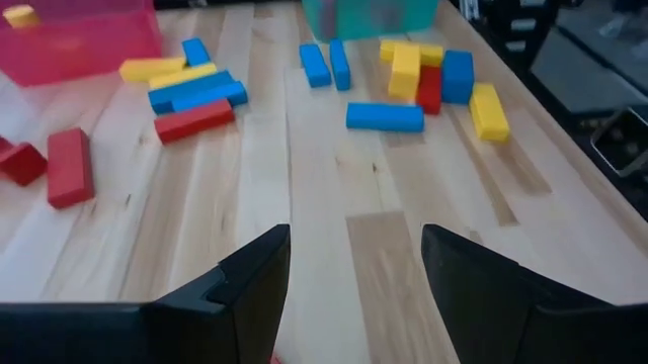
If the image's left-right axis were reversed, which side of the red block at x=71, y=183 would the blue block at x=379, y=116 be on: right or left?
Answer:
Left.
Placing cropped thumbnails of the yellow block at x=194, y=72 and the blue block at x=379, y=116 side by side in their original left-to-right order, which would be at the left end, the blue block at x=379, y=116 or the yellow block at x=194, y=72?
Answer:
The yellow block.
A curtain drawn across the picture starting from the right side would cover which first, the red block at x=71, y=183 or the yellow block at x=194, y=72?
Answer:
The yellow block.
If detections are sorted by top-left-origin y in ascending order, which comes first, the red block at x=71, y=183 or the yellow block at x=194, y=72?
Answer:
The yellow block.
